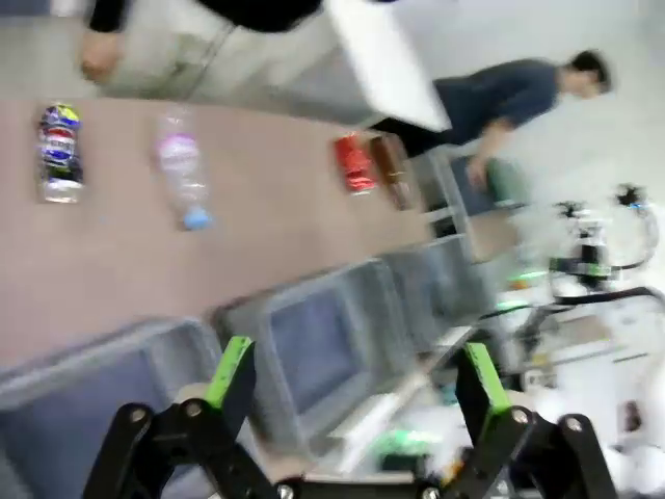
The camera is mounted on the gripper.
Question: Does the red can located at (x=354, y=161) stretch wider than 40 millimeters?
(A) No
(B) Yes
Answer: B

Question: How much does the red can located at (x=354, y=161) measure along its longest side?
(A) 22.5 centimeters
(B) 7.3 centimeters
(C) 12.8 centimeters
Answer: C

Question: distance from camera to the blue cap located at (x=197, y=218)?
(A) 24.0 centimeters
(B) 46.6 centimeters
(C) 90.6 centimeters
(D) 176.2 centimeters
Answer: B

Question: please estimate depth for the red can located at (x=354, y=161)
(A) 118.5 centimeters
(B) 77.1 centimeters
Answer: B

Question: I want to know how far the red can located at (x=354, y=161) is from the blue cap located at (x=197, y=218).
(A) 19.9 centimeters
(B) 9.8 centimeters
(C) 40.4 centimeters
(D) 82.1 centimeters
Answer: C

